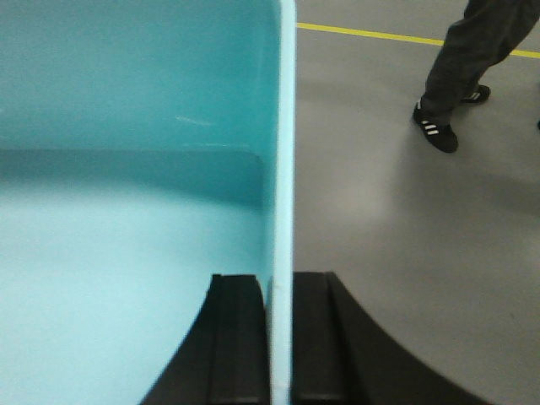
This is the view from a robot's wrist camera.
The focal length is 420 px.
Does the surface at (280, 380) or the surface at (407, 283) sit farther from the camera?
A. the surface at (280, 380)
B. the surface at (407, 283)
B.
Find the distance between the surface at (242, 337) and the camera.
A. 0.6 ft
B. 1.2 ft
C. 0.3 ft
C.
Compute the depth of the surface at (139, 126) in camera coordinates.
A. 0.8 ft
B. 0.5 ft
A.
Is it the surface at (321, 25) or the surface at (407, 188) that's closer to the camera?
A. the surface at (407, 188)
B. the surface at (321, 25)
A.
